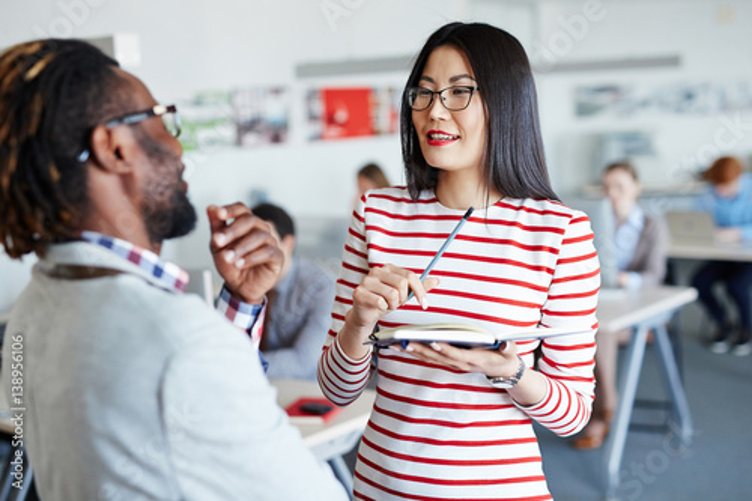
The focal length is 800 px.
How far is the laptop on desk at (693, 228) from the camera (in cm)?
560.5
